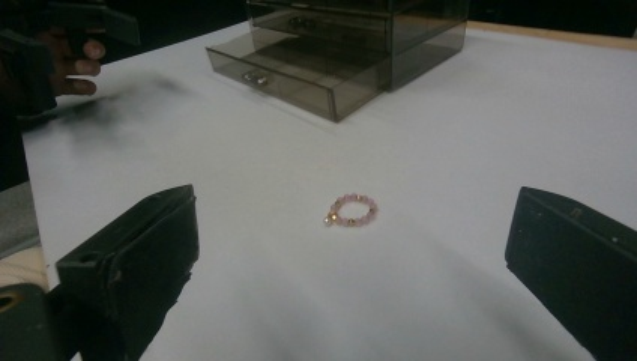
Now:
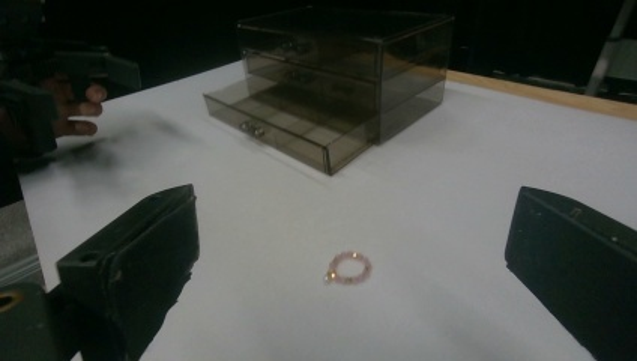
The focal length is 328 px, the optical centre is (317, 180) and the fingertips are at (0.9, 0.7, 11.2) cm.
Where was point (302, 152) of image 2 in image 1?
[307, 101]
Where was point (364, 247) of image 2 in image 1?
[369, 190]
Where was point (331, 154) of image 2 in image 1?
[337, 98]
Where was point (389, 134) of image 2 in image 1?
[402, 81]
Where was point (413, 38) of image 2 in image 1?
out of view
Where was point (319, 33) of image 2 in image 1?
out of view
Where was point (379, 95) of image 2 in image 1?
[390, 33]
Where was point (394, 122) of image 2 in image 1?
[408, 69]
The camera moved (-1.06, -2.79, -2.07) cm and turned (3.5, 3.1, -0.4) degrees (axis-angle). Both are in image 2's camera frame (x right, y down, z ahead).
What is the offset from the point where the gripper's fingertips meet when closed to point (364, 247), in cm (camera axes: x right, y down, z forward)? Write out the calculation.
Match in image 1: (369, 190)
Lens distortion: small
Without the rotation = (369, 190) rotated by (-3.5, -3.1, 0.4) degrees = (351, 210)
Shift in y = 210 - 247 = -37 px
Pixels from centre = 210 - 180 = 30 px
Depth = (focal length × move down - pixels from centre × move ahead) / shift = (328 × (-2.79) - 30 × (-2.07)) / (-37) = (-915.12 - (-62.1)) / (-37) = -853.02 / (-37) = 23.1 cm
Right of the camera = (x - centre x) × depth / focal length = (364 - 317) × 23.1 / 328 = 3.3 cm
Down from the camera = (y - centre y) × depth / focal length = (247 - 180) × 23.1 / 328 = 4.7 cm
From the fingertips = (right, down, depth) - fingertips = (3.3, 4.7, 23.1) - (0.9, 0.7, 11.2) = (2.4, 4.0, 11.9) cm
Would the fingertips close on that exact spot? no
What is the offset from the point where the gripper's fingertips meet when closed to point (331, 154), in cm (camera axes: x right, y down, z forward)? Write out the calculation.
Match in image 1: (337, 98)
Lens distortion: small
Without the rotation = (337, 98) rotated by (-3.5, -3.1, 0.4) degrees = (320, 119)
Shift in y = 119 - 154 = -35 px
Pixels from centre = 119 - 180 = -61 px
Depth = (focal length × move down - pixels from centre × move ahead) / shift = (328 × (-2.79) - (-61) × (-2.07)) / (-35) = (-915.12 - 126.27) / (-35) = -1041.39 / (-35) = 29.8 cm
Right of the camera = (x - centre x) × depth / focal length = (331 - 317) × 29.8 / 328 = 1.3 cm
Down from the camera = (y - centre y) × depth / focal length = (154 - 180) × 29.8 / 328 = -2.4 cm
From the fingertips = (right, down, depth) - fingertips = (1.3, -2.4, 29.8) - (0.9, 0.7, 11.2) = (0.4, -3.1, 18.6) cm
Would the fingertips close on that exact spot? no
